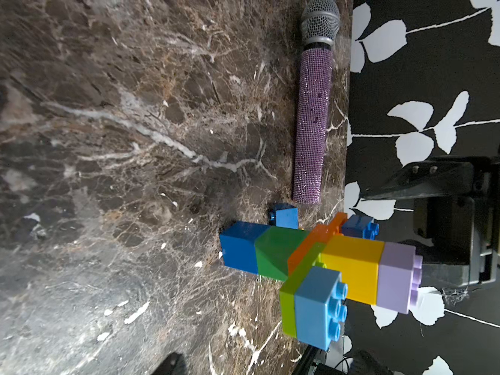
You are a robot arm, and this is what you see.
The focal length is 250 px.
> Would a 6 cm advance along the gripper axis move the fingertips beyond the level of the light blue block seen at (x=320, y=296)?
Options: No | Yes
Yes
> Which lateral direction increases the gripper's distance from the yellow block seen at (x=350, y=255)?
Options: right | left
left
> Does the gripper's pointing line miss the light blue block seen at (x=320, y=296) by more than 2 cm?
Options: No | Yes
Yes
> In this view, is the glittery microphone located to the left of the fingertips?
Options: No | Yes
No
